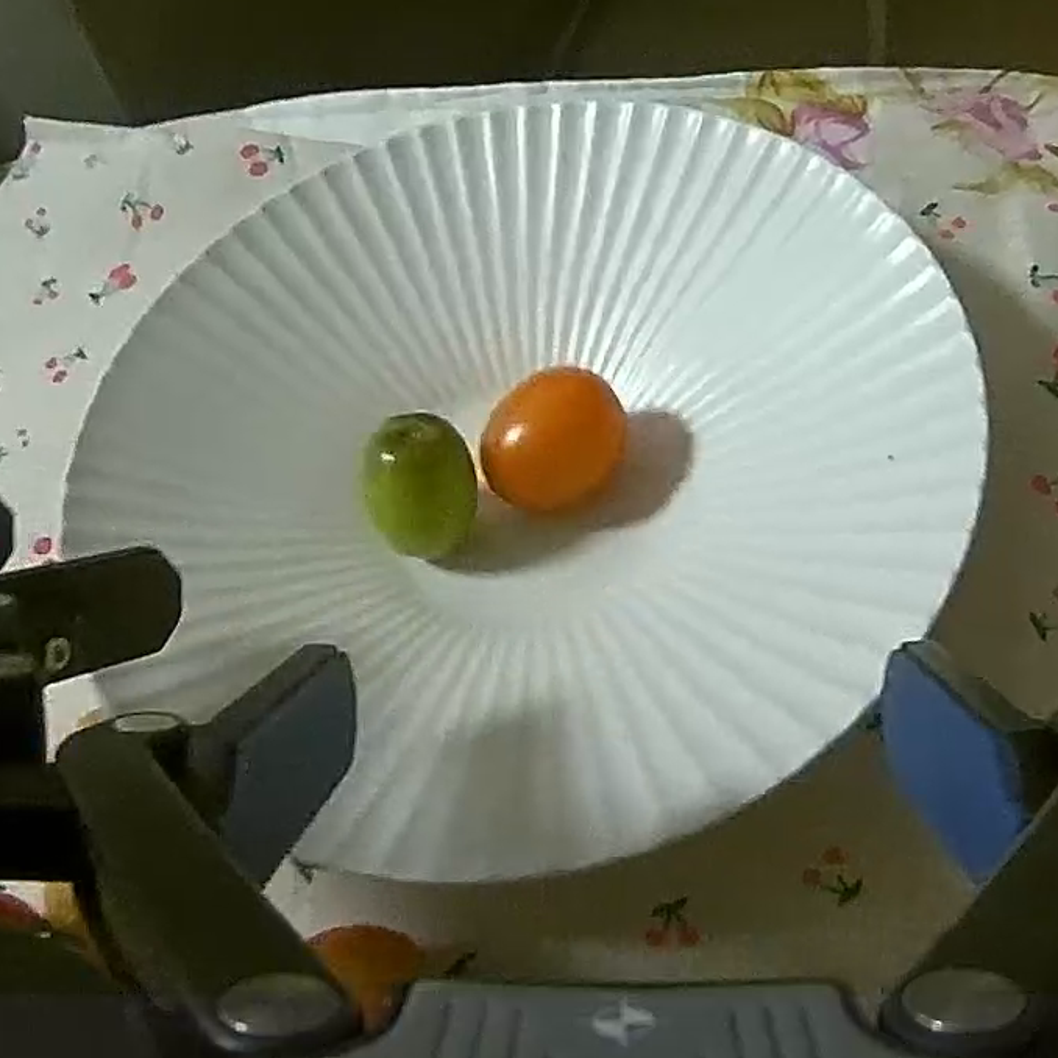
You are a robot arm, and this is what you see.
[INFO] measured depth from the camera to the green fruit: 26 centimetres
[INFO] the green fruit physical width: 3 centimetres
